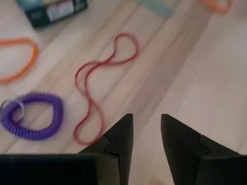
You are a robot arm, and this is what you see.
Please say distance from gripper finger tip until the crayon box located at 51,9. 16.5 centimetres.
